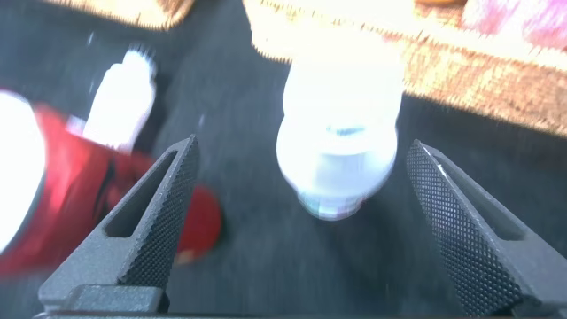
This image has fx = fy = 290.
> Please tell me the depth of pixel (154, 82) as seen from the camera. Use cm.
26.0 cm.
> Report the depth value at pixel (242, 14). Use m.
0.266 m.
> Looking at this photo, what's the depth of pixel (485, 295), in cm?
7.8 cm.
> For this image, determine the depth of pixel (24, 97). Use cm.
27.7 cm.
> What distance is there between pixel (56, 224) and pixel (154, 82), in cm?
20.4 cm.
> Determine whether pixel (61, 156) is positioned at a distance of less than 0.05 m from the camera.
No.
